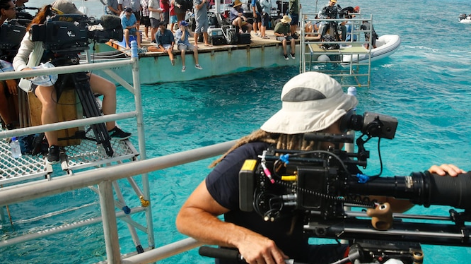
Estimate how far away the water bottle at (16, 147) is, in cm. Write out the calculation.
Opposite edges: (13, 137), (17, 158)
Physical size ~ 22.0 cm
Apparent size = sqrt((17 - 13)**2 + (158 - 137)**2) = 21 px
Focal length ~ 390 px
Distance from the camera = focal length * physical size / apparent size = 390 * 22.0 / 21 = 408.6 cm
